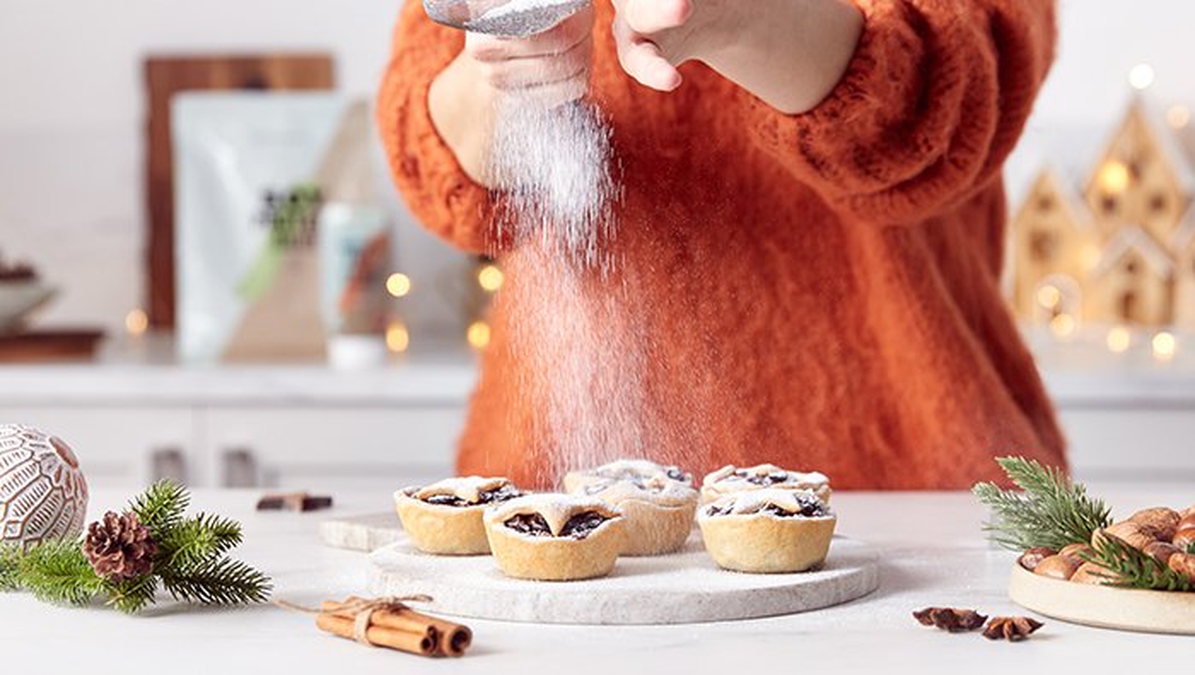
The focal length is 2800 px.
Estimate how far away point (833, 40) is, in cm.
164.6
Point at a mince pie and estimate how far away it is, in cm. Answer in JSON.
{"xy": [555, 537], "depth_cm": 140.4}
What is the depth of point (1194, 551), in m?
1.32
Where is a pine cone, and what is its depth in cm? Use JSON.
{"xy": [120, 547], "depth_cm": 138.1}
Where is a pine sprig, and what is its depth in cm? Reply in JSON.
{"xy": [1040, 508], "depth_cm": 143.0}
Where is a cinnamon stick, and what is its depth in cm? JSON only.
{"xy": [422, 621], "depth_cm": 129.1}
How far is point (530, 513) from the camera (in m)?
1.44
